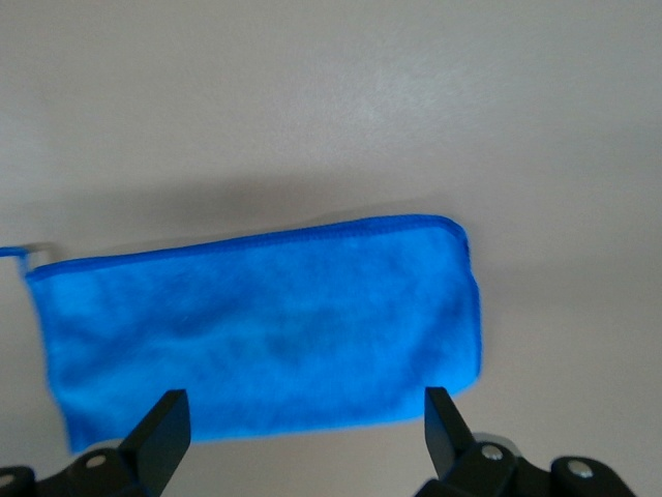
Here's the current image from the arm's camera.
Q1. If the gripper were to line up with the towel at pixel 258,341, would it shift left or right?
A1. Left

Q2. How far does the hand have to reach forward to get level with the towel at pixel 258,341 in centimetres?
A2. Approx. 12 centimeters

